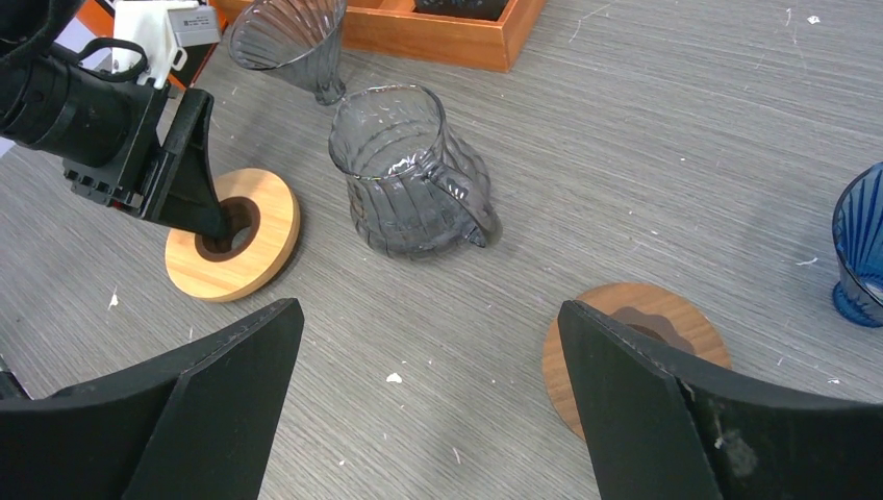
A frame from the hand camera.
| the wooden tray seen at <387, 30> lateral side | left |
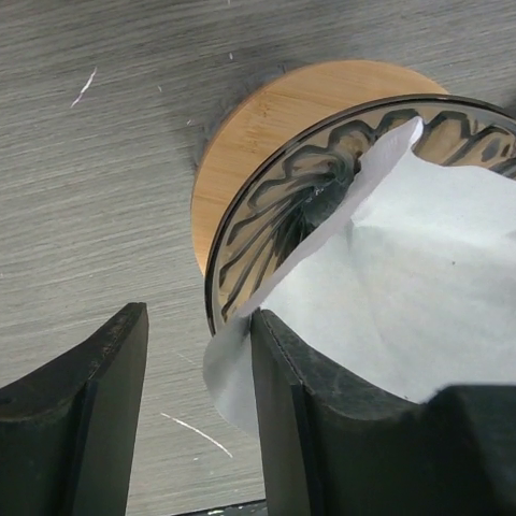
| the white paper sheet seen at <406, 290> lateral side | right |
